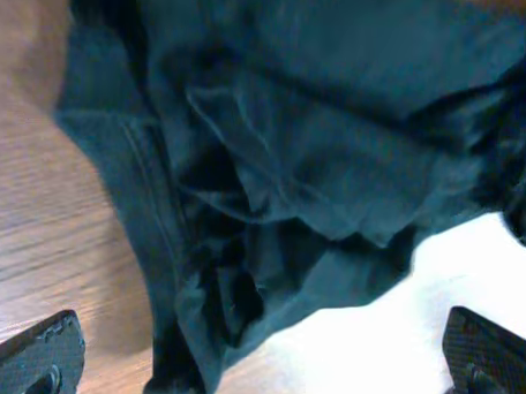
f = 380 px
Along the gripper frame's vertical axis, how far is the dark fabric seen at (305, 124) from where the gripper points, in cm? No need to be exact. up 3 centimetres
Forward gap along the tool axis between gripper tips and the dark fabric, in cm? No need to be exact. 7 centimetres
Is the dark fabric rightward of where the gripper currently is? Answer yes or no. yes
